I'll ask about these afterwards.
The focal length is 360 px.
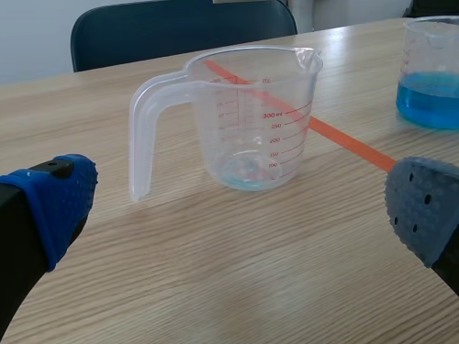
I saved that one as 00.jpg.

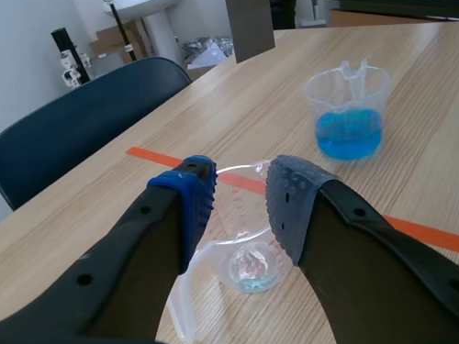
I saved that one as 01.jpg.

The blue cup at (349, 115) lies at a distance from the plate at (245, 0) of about 17.8 cm.
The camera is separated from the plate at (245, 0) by 27.9 cm.
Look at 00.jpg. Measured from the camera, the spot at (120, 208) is 26.0 cm away.
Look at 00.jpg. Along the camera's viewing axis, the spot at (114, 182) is 28.9 cm out.
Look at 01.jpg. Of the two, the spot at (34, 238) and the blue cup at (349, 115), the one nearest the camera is the blue cup at (349, 115).
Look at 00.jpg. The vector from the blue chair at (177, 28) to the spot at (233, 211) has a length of 53.7 cm.
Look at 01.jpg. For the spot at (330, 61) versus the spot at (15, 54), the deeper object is the spot at (15, 54).
